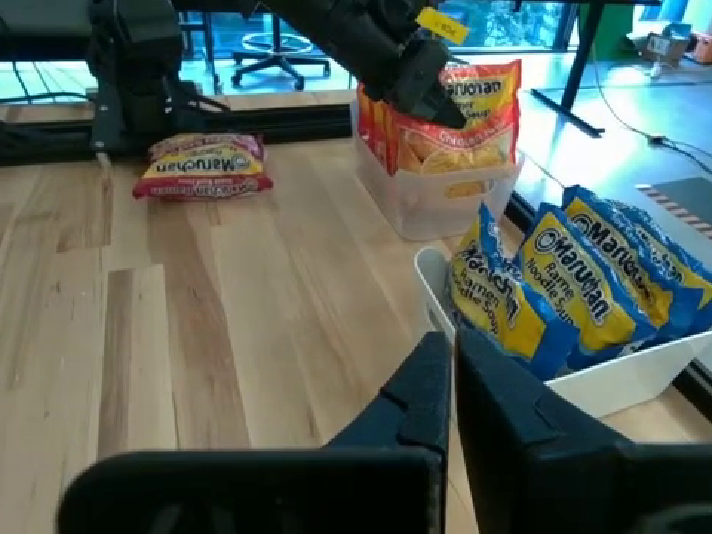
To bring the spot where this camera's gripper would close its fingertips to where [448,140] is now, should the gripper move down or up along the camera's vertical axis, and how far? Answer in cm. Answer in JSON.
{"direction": "up", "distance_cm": 13.8}

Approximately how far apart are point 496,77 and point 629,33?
4645mm

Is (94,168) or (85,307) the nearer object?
(85,307)

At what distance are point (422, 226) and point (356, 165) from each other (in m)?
0.17

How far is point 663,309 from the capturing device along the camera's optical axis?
281 millimetres

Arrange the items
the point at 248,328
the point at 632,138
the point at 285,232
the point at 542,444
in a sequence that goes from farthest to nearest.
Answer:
the point at 632,138, the point at 285,232, the point at 248,328, the point at 542,444

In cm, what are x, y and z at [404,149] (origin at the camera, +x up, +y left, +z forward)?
(11.0, -4.6, 44.5)

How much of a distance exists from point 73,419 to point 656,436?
1.311ft

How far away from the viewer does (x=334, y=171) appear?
61.0 centimetres

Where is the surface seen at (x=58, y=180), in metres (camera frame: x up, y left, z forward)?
(0.095, 0.324, 0.564)

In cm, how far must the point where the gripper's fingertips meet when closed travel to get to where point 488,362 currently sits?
2.3

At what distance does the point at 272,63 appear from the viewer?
3.21 meters

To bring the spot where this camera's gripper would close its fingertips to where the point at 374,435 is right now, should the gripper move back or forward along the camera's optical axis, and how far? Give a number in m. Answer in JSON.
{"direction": "back", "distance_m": 0.046}

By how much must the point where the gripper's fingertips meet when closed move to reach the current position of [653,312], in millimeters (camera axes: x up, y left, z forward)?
(-10, -166, 179)

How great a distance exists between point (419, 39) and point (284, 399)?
11.55 inches

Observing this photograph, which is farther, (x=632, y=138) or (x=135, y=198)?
(x=632, y=138)

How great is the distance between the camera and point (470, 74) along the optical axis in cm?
42.4

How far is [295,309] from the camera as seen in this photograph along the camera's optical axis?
417 millimetres

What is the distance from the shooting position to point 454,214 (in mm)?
491

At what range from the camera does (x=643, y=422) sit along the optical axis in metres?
0.33

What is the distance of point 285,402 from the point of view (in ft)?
1.13

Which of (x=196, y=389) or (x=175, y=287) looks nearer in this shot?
(x=196, y=389)

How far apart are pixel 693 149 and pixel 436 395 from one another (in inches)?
136.09

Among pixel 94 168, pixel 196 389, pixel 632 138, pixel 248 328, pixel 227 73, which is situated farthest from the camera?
pixel 227 73

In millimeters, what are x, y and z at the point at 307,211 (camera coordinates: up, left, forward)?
(61, 51, 535)

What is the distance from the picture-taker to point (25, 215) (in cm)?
50.9

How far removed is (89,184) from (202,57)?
3.08 metres
